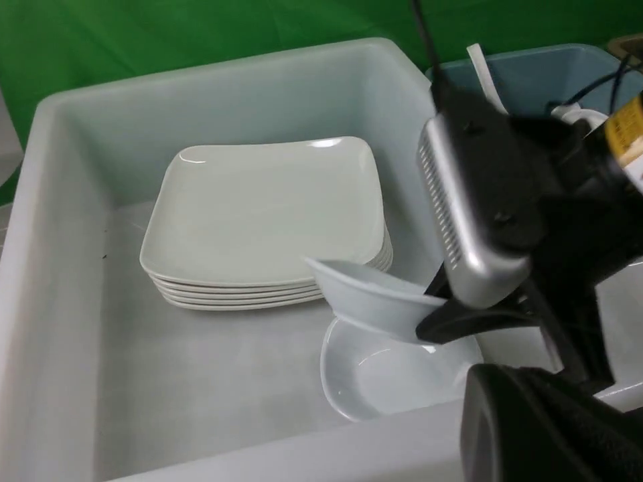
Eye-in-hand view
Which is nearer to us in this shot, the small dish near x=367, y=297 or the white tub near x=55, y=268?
The small dish is closer.

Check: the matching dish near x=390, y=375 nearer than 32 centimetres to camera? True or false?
false

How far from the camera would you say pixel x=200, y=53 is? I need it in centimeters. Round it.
71 centimetres.

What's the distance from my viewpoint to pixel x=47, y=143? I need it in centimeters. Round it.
Depth: 60 centimetres.

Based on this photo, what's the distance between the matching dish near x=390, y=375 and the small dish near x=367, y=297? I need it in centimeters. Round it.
It's about 17 centimetres.

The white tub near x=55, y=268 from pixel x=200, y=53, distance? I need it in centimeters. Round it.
Close to 32 centimetres.

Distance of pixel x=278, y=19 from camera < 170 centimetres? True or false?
true

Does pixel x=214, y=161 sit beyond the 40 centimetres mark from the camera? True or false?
true

